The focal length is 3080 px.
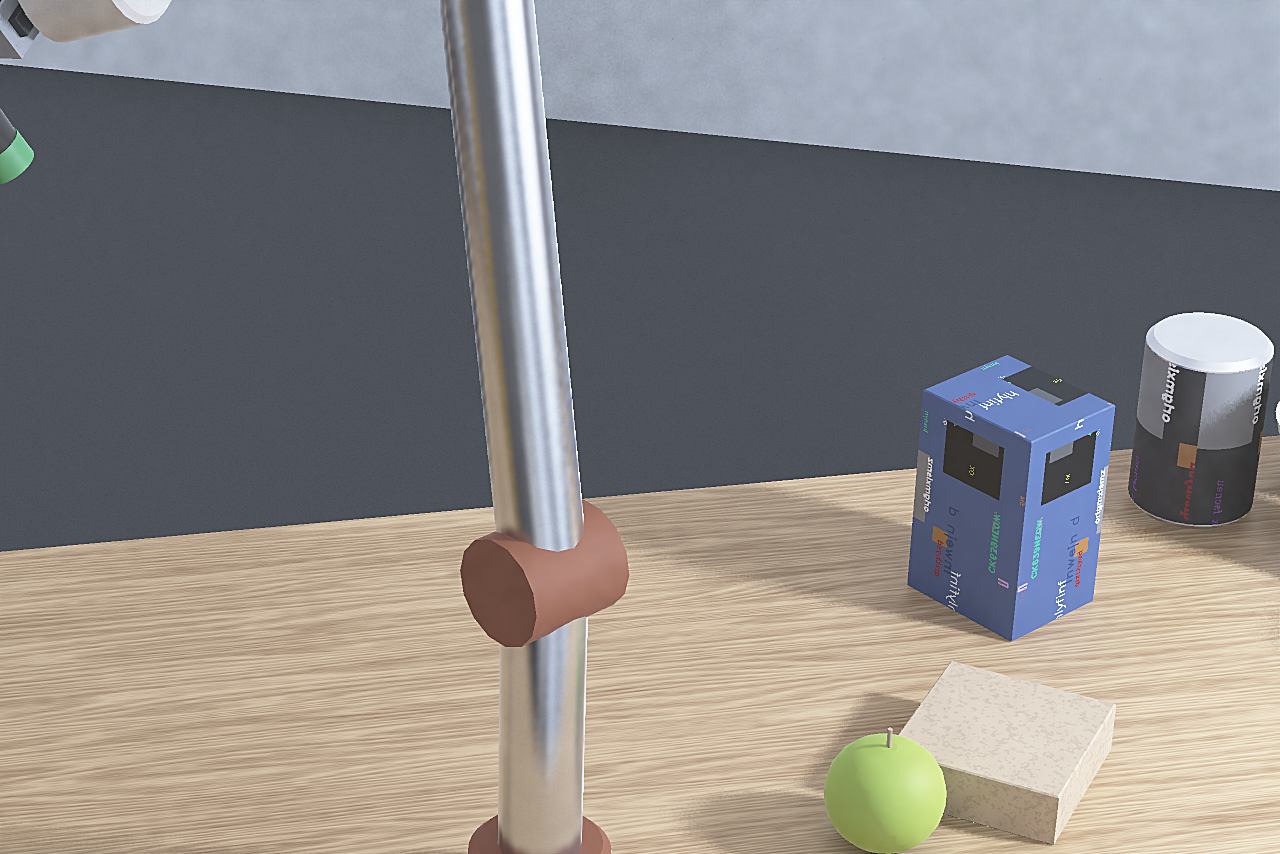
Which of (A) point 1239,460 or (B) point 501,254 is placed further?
(A) point 1239,460

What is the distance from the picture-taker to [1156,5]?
4.32 metres

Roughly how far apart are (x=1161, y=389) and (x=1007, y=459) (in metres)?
0.17

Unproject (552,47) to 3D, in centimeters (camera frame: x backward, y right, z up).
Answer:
(-451.6, -12.8, 55.6)

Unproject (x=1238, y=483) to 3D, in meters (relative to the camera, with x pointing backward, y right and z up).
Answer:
(-1.807, 0.351, -0.033)

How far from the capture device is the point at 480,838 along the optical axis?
146.3 centimetres

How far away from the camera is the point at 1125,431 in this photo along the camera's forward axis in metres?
3.74

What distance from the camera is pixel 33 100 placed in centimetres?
457.1

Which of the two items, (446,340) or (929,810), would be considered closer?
(929,810)

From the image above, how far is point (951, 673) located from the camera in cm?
161.5

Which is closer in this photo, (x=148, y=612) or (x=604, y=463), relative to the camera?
(x=148, y=612)

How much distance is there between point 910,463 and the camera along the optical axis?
3.65 meters

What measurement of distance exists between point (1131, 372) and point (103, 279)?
1.34 metres

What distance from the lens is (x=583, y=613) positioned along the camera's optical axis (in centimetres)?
138.6

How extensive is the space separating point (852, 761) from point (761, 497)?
1.172 ft

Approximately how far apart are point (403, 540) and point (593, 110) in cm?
282.2

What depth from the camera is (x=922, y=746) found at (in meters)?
1.52
